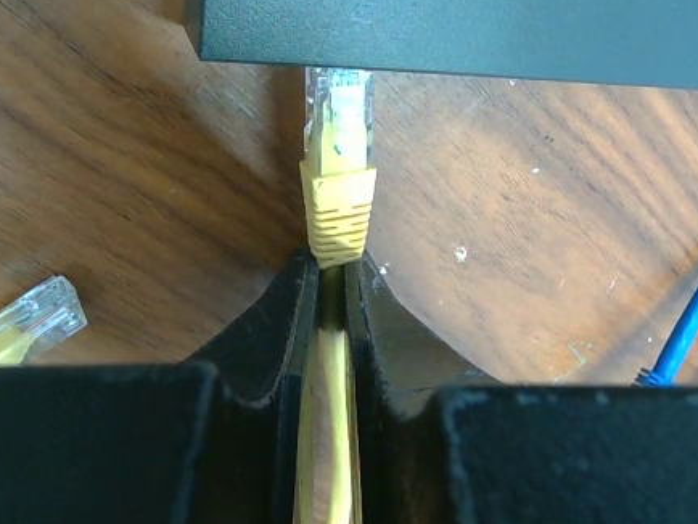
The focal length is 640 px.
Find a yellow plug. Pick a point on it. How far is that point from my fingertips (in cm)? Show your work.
Where the fingertips would meet: pixel (330, 256), depth: about 14.9 cm
Yellow plug: pixel (340, 174), depth: about 12.0 cm
Forward = object depth - fingertip depth = 12.0 - 14.9 = -2.9 cm
Right of the fingertips: about 0.2 cm
Down from the fingertips: about -1.9 cm
Total distance = sqrt(forward^2 + right^2 + down^2) = sqrt((-2.9)^2 + 0.2^2 + (-1.9)^2) = 3.5 cm
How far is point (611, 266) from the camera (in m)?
0.188
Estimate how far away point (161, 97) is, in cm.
12.4
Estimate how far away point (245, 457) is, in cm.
4.8
